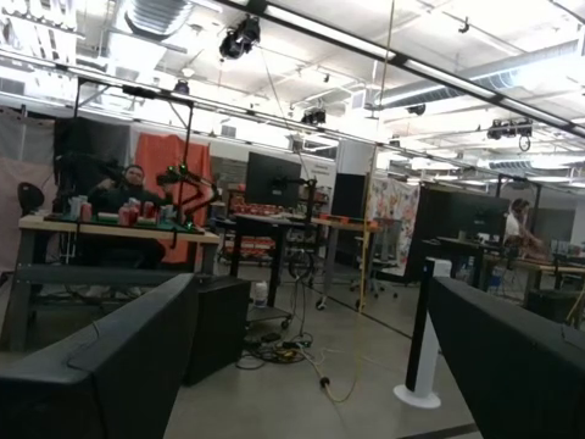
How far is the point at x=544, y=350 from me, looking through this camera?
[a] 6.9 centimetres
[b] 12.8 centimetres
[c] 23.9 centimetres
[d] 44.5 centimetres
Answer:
[a]
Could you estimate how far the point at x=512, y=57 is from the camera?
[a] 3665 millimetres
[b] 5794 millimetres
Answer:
[a]
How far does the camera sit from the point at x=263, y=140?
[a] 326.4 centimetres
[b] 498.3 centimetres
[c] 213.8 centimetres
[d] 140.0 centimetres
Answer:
[b]
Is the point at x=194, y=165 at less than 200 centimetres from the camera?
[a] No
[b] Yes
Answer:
[a]
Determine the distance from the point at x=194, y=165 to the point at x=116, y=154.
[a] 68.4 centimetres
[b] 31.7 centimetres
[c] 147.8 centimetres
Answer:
[a]
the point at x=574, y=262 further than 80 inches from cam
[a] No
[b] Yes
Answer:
[b]
